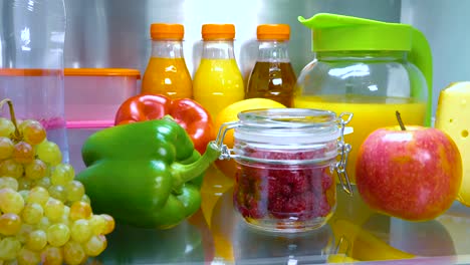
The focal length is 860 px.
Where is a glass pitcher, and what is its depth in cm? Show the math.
Pixel: (366, 73)
Opposite edges: (299, 19), (430, 103)
Apparent size = √((430 − 299)² + (103 − 19)²) = 156 px
Real size ≈ 14.4 cm
Depth = focal length × real size / apparent size = 860 × 14.4 / 156 = 79.4 cm
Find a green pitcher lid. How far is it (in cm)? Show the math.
Pixel: (371, 39)
Opposite edges: (298, 19), (431, 56)
Apparent size = √((431 − 298)² + (56 − 19)²) = 138 px
Real size ≈ 12.4 cm
Depth = focal length × real size / apparent size = 860 × 12.4 / 138 = 77.3 cm
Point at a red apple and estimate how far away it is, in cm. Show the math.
Pixel: (409, 172)
Opposite edges: (356, 167), (461, 177)
Apparent size = √((461 − 356)² + (177 − 167)²) = 105 px
Real size ≈ 8.5 cm
Depth = focal length × real size / apparent size = 860 × 8.5 / 105 = 69.6 cm
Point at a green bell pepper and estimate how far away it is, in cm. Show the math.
Pixel: (145, 173)
Opposite edges: (81, 171), (202, 176)
Apparent size = √((202 − 81)² + (176 − 171)²) = 121 px
Real size ≈ 9.4 cm
Depth = focal length × real size / apparent size = 860 × 9.4 / 121 = 66.8 cm
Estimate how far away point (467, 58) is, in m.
0.882
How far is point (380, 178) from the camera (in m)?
0.695
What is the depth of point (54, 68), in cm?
87.5
